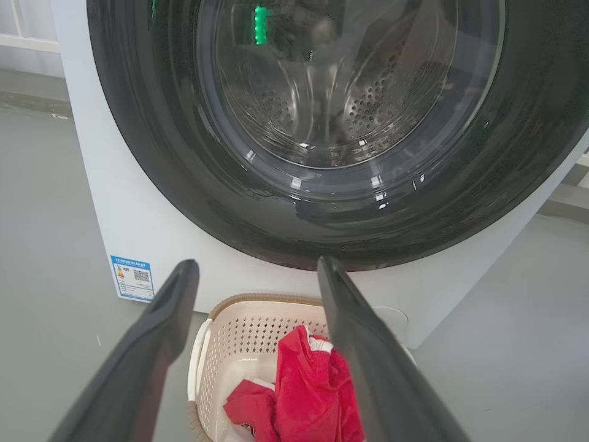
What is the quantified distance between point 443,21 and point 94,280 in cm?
66.7

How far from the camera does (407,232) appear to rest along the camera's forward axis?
1.316ft

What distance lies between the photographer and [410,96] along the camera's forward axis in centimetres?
35.6

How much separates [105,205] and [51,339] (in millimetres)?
257

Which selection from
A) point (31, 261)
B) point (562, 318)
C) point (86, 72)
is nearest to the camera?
point (86, 72)

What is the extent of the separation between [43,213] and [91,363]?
39.9 cm

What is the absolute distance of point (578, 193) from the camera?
1289 millimetres

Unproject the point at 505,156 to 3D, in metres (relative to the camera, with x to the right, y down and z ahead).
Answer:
(0.239, -0.073, 0.352)

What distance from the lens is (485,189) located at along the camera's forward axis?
0.37 m

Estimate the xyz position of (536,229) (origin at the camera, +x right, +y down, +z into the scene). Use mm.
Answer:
(966, 34, 1234)

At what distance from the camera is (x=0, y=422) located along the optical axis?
0.34 metres

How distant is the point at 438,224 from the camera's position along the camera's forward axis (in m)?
0.39

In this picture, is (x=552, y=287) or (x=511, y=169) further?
(x=552, y=287)

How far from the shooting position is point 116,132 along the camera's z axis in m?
0.34

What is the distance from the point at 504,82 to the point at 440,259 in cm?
23.1

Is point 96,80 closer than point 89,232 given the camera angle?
Yes

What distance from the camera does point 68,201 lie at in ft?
2.20
